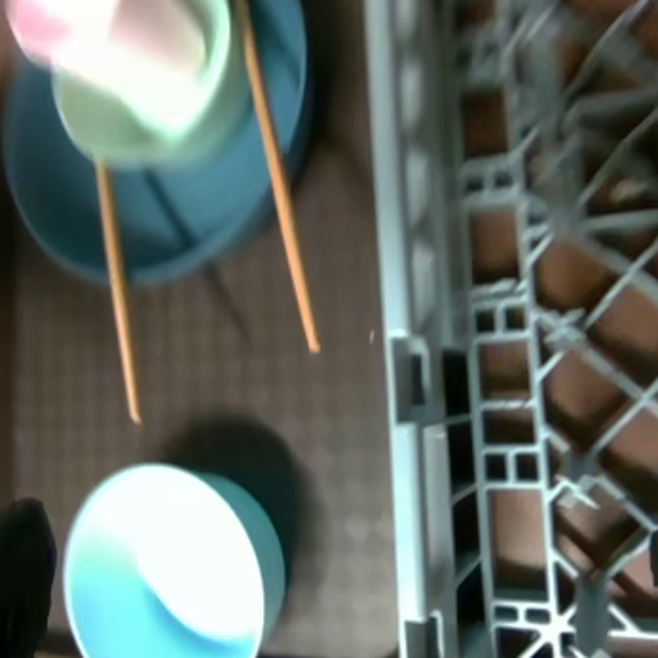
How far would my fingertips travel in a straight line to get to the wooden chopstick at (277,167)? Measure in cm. 22.4 centimetres from the fingertips.
